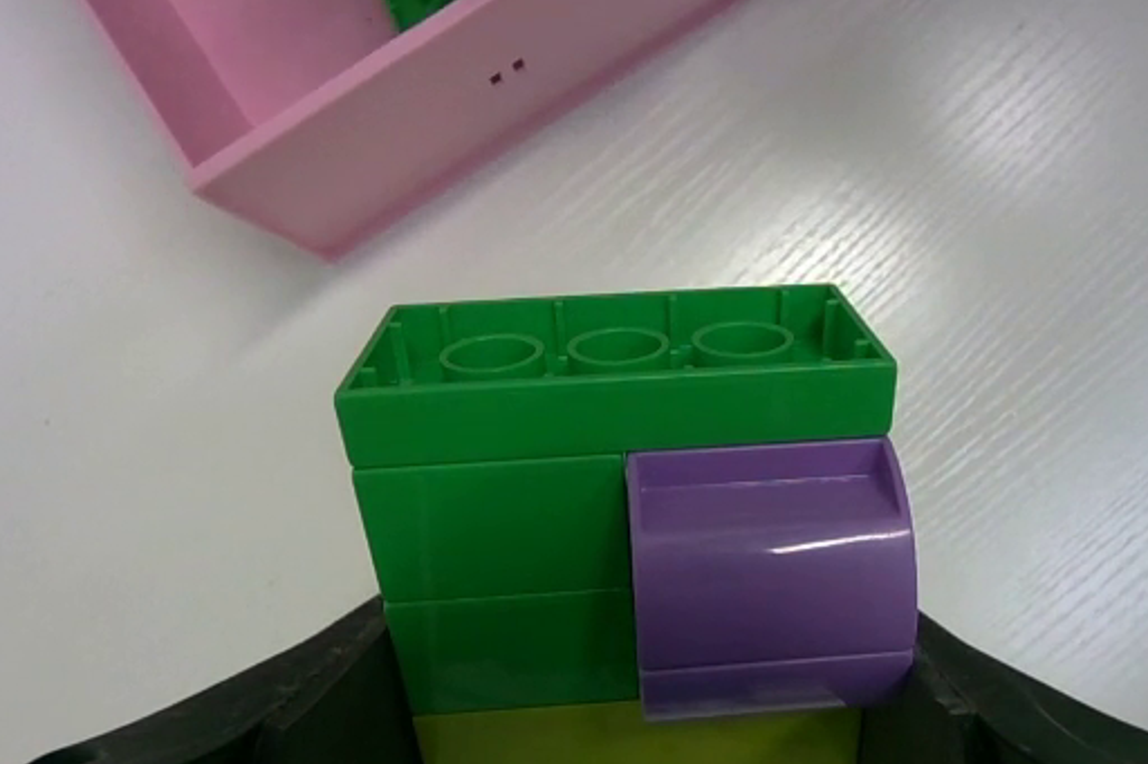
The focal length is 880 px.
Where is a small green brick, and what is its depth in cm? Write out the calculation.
Position in the image: (579, 751)
Edges: (425, 763), (856, 732)
Apparent size = sqrt((856 - 425)^2 + (763 - 732)^2) = 432 px
True size: about 6.1 cm
Depth = focal length * true size / apparent size = 880 * 6.1 / 432 = 12.4 cm
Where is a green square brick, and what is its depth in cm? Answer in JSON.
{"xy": [510, 650], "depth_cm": 11.5}
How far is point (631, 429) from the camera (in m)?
0.101
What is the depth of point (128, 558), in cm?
26.3
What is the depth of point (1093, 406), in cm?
26.2
